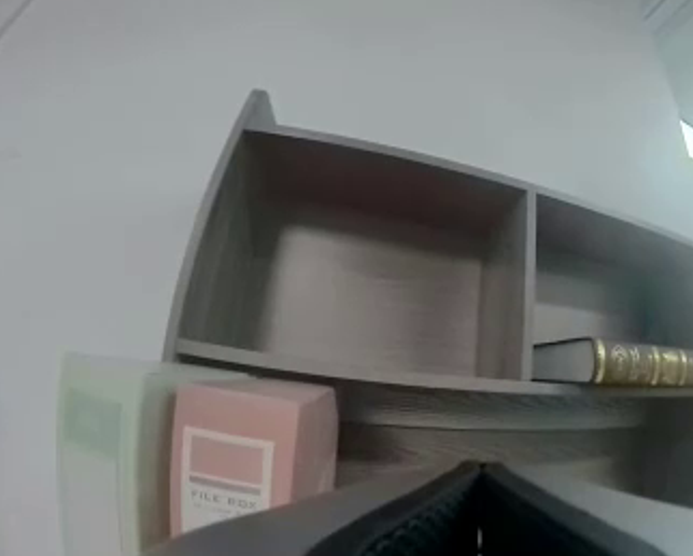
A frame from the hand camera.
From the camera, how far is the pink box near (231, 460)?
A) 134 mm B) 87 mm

A)

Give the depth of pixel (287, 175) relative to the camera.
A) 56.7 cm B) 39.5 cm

B)

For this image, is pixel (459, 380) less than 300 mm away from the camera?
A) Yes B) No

A)

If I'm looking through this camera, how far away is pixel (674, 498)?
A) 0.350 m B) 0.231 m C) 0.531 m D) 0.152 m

B)

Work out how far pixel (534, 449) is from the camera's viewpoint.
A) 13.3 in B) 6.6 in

A)

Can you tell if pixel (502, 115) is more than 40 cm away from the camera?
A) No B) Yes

B)

